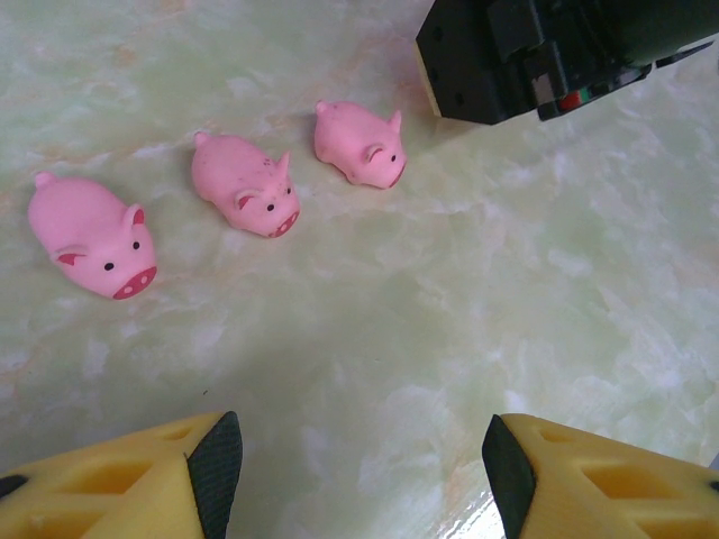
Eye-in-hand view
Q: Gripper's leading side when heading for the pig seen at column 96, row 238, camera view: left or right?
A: left
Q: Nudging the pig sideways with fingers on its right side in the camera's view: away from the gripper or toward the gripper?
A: away from the gripper
